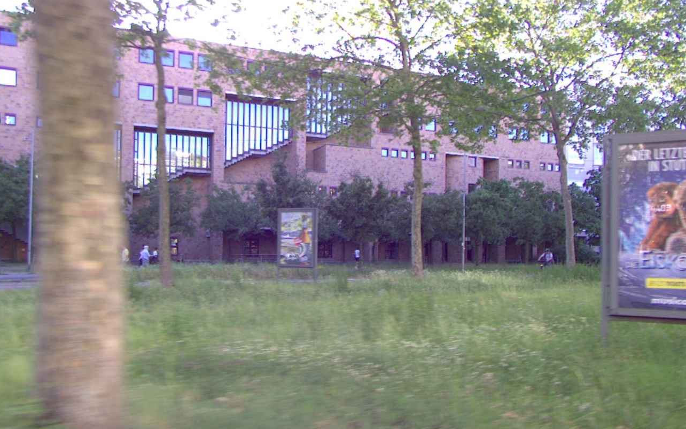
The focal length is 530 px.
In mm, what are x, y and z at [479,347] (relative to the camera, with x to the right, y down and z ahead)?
(1455, 1378, 5717)

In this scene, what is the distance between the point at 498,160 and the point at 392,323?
6007cm

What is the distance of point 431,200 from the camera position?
116 feet

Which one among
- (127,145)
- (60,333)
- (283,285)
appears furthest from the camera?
(127,145)

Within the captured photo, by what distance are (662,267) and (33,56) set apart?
20.0ft

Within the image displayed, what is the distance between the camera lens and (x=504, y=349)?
6.11m

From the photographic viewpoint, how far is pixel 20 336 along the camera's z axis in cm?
707

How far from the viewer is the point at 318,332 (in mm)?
6473

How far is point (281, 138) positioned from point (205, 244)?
1315 cm

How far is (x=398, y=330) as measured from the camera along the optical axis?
7.12m

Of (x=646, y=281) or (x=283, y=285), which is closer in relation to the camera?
(x=646, y=281)

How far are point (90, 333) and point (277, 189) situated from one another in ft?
80.6

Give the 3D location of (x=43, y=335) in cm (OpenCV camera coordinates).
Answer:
(-412, 159, 684)

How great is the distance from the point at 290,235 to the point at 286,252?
57 cm

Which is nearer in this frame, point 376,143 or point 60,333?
point 60,333

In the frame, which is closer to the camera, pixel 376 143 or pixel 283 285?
pixel 283 285

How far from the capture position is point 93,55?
7.90ft

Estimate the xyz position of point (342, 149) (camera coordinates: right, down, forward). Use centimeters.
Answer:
(-14, -649, 5604)

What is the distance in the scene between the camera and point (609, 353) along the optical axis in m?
5.92

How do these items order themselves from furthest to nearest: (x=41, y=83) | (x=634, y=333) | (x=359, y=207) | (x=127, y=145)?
(x=127, y=145) > (x=359, y=207) > (x=634, y=333) > (x=41, y=83)

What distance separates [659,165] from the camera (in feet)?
19.4

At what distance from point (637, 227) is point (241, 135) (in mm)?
49352

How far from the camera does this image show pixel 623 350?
5.94m
